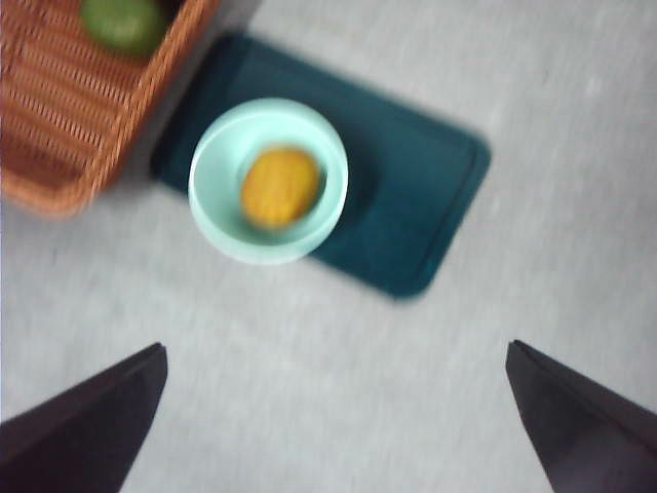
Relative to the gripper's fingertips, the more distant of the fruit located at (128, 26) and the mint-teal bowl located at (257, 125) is the fruit.
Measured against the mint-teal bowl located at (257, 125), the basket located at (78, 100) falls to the left in the image.
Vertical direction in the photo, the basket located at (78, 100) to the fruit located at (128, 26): up.
